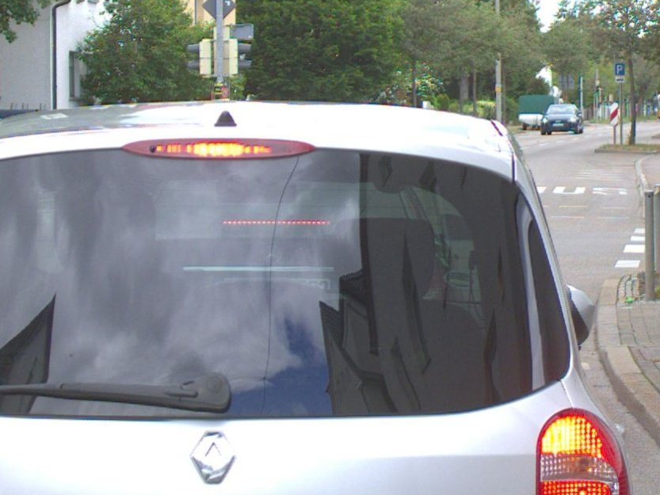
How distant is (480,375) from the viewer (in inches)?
198

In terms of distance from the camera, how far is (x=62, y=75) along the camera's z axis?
78.7 meters

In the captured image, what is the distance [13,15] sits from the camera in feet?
259

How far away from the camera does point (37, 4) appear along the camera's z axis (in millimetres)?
68735

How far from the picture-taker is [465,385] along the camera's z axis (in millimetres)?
4883

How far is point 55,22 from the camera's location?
258 feet
